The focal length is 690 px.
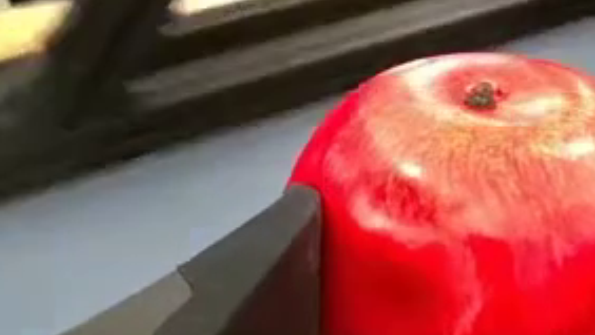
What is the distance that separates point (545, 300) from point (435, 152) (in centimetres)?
2.5

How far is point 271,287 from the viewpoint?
0.268 feet

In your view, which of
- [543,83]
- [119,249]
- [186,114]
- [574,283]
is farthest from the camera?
[186,114]

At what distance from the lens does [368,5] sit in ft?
1.005

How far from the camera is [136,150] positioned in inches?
9.99

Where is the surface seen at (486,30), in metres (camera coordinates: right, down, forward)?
(0.078, -0.057, 0.273)

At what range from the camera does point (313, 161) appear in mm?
108

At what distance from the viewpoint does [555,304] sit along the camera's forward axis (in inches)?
3.26

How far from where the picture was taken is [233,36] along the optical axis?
295 mm

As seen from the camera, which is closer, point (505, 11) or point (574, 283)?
point (574, 283)

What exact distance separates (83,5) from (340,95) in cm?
9.5

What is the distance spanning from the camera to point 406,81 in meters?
0.111

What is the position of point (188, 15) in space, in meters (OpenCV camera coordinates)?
(-0.044, -0.065, 0.300)

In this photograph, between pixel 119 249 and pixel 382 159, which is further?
pixel 119 249

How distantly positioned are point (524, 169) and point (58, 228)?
176 mm

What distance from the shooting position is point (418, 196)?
91mm

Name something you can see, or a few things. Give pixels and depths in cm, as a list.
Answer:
- red apple (490, 249): 8.5 cm

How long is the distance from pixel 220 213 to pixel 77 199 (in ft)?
0.169
